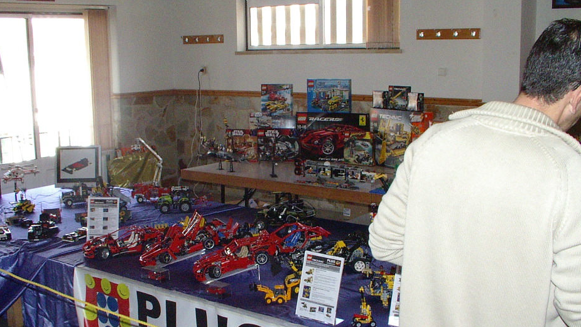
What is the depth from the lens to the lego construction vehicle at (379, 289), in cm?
333.0
